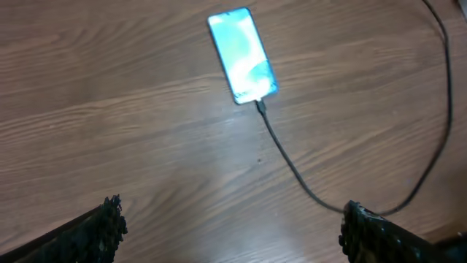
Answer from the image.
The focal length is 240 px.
<question>Find the distance between the phone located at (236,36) and the camera. Report lengths in millimetres.</question>
<answer>394 millimetres</answer>
<question>To get the tool pointing straight at the phone, which way do I go and by how much (millimetres)?</question>
<answer>Right by 3 millimetres / up by 42 millimetres</answer>
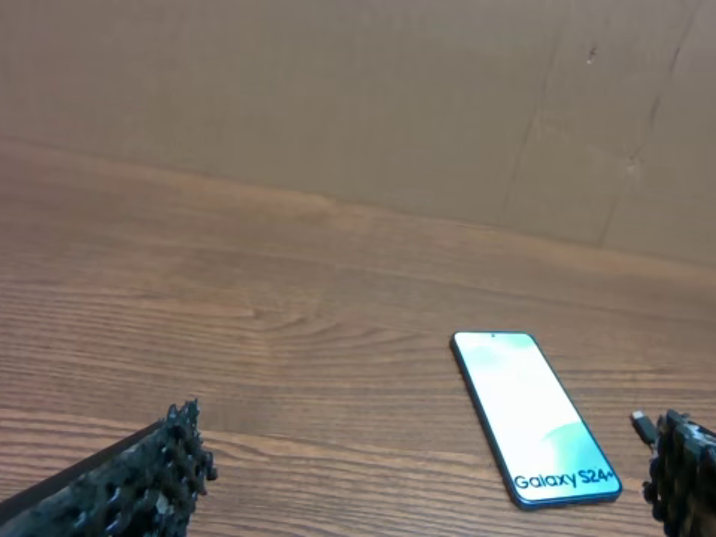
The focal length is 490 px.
<question>Find the distance between the phone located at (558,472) and the camera. Report lengths in millimetres.</question>
<answer>303 millimetres</answer>
<question>To get the tool pointing straight at the phone, which way do I go and by how much (millimetres)?</question>
<answer>Right by 80 millimetres / down by 175 millimetres</answer>
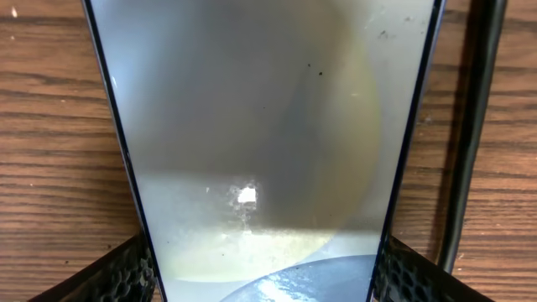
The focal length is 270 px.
<question>Find the distance between the phone and the camera. Report lengths in millimetres.</question>
<answer>64 millimetres</answer>
